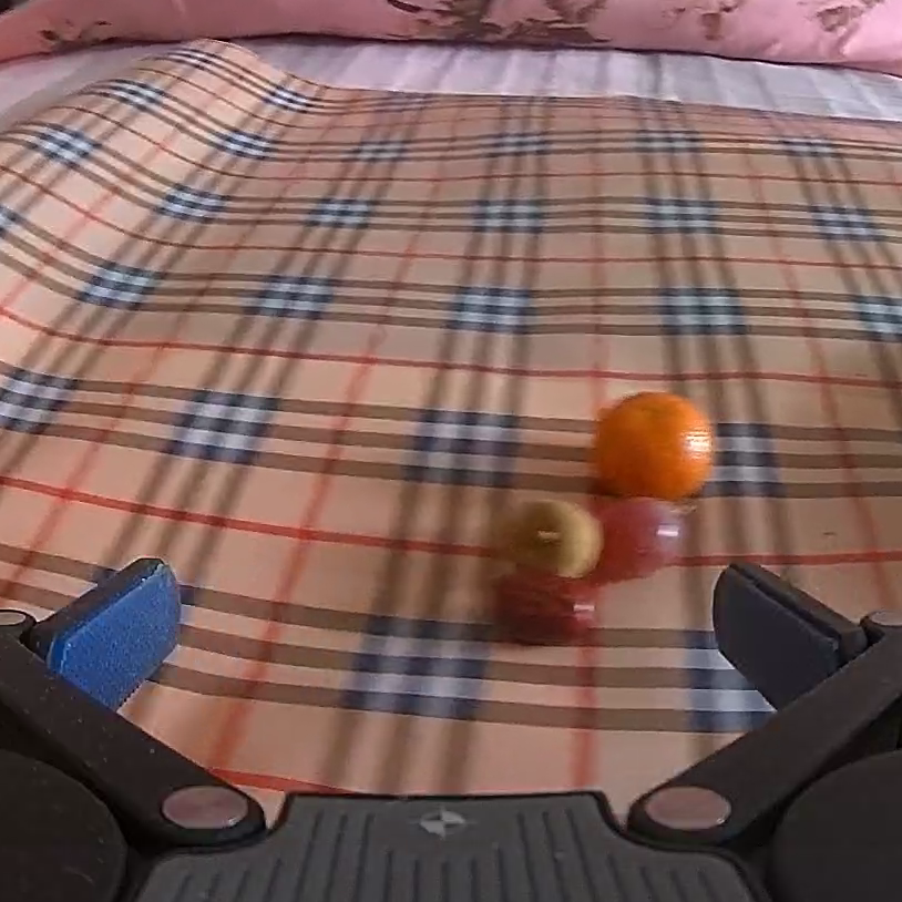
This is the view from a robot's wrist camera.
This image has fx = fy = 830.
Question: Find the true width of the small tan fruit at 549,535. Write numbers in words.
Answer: one inch

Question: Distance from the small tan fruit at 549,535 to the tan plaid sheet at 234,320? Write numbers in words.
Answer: eight inches

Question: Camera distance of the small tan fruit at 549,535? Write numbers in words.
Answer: ten inches

